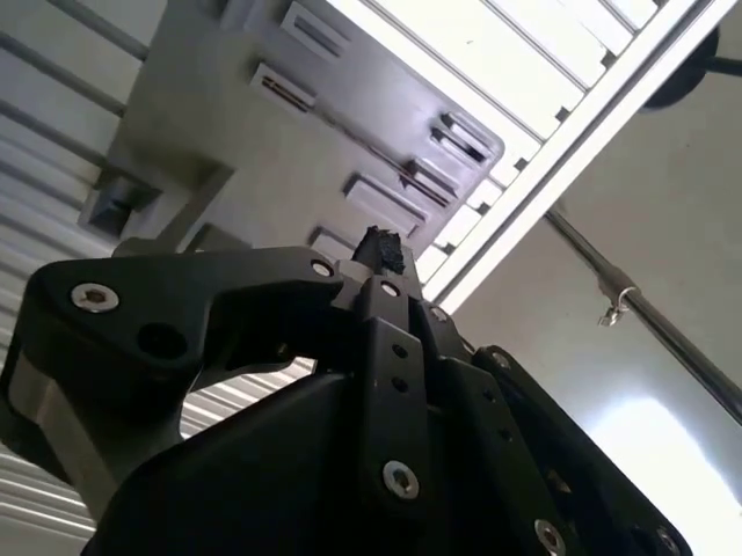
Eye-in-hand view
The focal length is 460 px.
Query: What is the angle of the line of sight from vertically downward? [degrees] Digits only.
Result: 30
